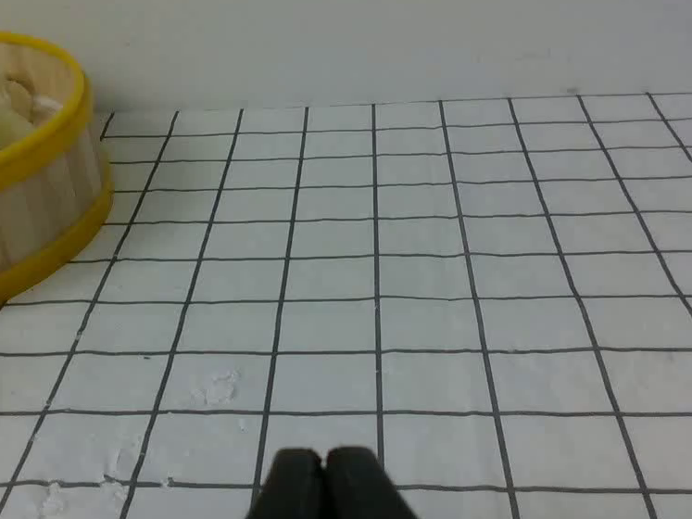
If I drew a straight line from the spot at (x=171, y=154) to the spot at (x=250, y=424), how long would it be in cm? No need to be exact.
27cm
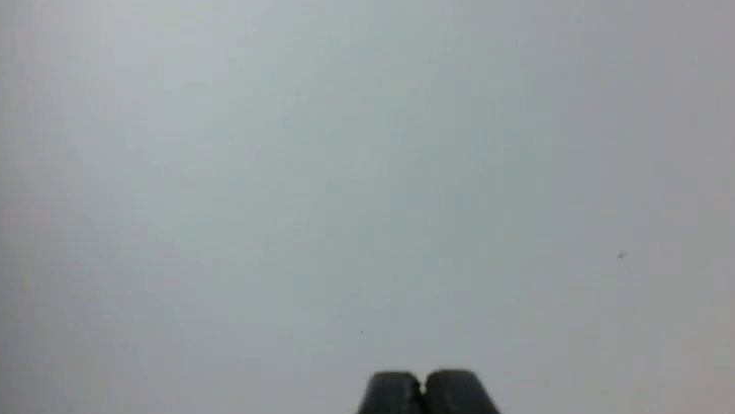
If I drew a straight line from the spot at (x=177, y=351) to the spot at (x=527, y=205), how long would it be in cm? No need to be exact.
46cm
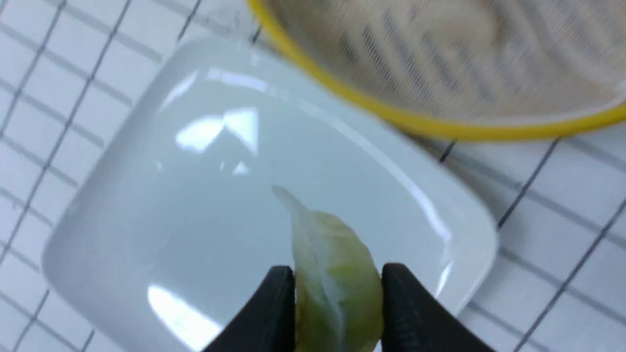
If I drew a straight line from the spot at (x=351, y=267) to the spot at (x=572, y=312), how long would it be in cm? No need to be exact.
19cm
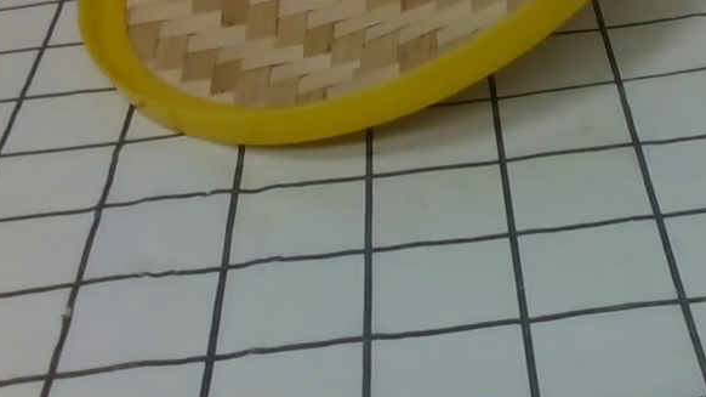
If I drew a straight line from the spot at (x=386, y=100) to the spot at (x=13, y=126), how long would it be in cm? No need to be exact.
15cm
